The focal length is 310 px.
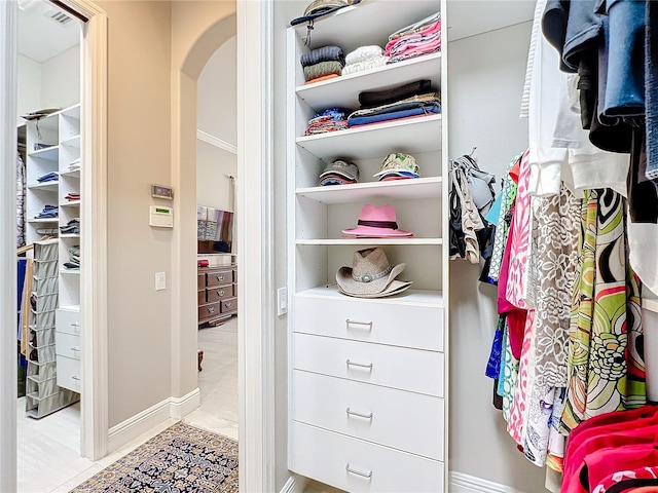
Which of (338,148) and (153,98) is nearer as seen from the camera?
(338,148)

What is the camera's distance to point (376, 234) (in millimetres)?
1324

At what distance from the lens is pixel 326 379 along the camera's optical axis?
137cm

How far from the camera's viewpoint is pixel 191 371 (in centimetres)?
228

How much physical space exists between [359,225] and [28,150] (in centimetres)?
281

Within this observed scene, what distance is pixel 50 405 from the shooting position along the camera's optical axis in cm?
215

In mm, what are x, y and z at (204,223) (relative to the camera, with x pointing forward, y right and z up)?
(4738, -1920, 356)

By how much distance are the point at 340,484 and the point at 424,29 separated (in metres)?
1.94

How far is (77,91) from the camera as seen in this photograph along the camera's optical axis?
8.95 feet

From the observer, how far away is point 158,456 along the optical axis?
1761 mm

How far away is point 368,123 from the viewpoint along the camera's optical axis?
1.34 meters

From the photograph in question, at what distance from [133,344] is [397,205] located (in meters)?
1.83

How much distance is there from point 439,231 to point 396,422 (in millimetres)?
874

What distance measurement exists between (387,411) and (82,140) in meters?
2.14

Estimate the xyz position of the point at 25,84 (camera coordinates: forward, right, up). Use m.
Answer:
(2.77, -2.73, 1.45)

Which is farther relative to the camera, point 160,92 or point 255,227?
point 160,92

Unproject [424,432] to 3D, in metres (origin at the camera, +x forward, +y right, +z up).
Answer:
(1.20, 0.37, -0.72)

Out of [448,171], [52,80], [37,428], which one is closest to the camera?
[448,171]

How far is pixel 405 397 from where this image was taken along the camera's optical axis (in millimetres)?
1229

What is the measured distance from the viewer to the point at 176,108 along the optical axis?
2.17 metres

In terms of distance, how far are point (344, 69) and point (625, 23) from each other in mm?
1157

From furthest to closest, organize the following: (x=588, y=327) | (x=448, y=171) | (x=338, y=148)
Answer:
(x=338, y=148)
(x=448, y=171)
(x=588, y=327)

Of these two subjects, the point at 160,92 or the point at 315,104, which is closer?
the point at 315,104
